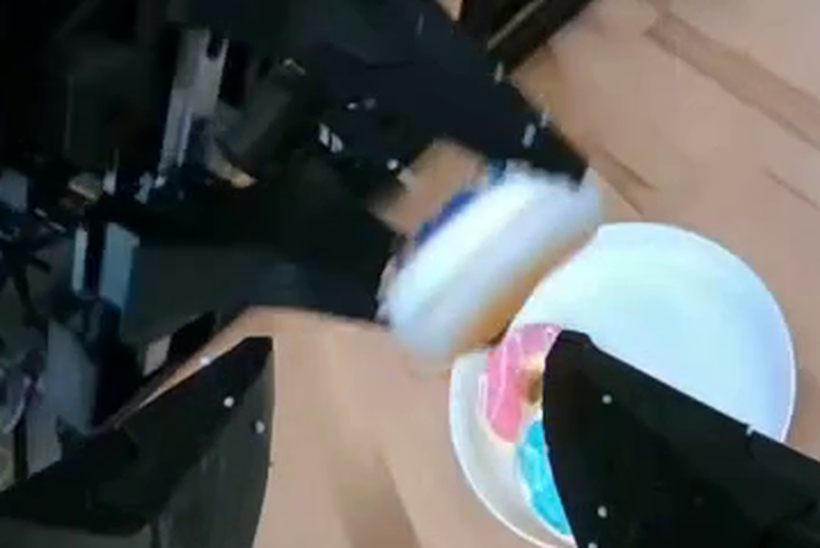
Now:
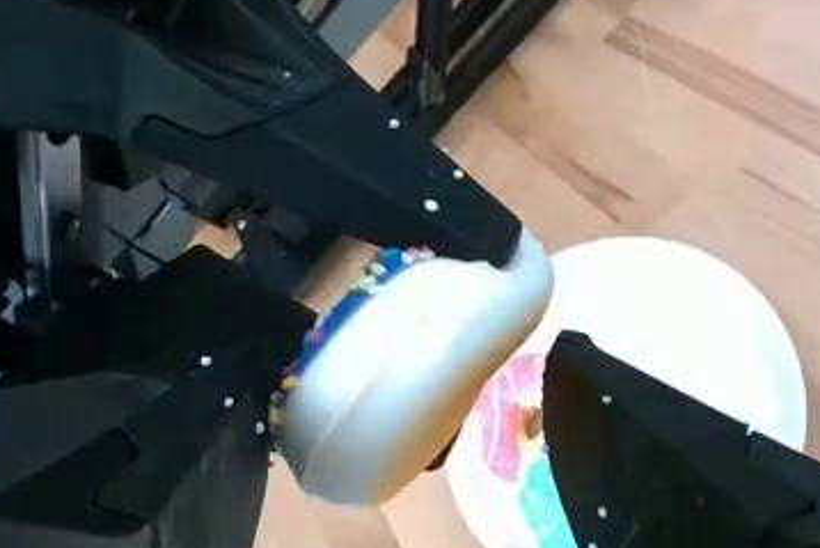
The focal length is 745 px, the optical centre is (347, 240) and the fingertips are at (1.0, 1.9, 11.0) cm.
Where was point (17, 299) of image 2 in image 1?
[148, 185]
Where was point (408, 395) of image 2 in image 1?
[486, 282]
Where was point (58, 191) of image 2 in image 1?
[201, 100]
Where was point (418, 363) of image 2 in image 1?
[498, 256]
